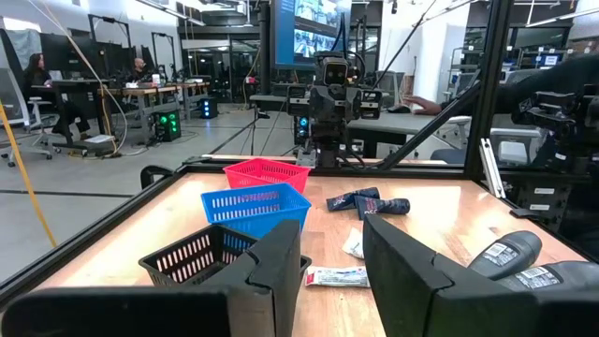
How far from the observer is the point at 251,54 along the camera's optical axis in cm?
470.3

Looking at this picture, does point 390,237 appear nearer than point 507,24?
Yes

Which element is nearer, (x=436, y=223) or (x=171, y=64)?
(x=436, y=223)

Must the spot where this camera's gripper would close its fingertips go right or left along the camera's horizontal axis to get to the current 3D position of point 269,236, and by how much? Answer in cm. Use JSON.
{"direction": "left", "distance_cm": 1.9}

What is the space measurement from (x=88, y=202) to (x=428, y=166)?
260.6cm

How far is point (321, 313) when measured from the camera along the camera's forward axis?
32.9cm

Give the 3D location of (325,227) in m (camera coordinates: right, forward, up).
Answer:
(0.039, 0.511, -0.094)

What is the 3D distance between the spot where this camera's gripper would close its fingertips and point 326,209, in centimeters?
47.5

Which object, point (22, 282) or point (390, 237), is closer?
point (390, 237)

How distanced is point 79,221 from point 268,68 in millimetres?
1791

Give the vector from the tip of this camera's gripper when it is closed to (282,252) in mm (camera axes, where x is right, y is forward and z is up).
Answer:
(-15, -34, -1)

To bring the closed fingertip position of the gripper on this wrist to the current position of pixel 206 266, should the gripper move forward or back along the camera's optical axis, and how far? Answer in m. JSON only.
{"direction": "forward", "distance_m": 0.281}

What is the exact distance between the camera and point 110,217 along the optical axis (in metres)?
0.505

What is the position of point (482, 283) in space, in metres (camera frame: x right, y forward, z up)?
(0.036, 0.061, -0.022)

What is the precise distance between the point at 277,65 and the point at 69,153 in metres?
3.647

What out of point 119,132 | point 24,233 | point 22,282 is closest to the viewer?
point 22,282

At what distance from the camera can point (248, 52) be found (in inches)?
185.12

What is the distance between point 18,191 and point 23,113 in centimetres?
132.6

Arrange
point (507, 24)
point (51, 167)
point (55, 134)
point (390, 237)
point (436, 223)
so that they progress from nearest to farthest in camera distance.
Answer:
1. point (390, 237)
2. point (436, 223)
3. point (507, 24)
4. point (51, 167)
5. point (55, 134)

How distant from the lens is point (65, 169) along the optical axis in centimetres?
309.9

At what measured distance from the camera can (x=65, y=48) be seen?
347.8 centimetres

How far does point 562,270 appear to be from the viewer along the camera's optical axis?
13.38 inches

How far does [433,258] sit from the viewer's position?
0.071 meters

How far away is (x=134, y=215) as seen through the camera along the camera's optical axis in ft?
1.783

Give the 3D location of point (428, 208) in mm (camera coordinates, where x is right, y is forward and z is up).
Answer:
(246, 591, -71)

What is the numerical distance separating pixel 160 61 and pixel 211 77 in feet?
2.536

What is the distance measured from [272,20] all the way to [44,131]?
385.1 cm
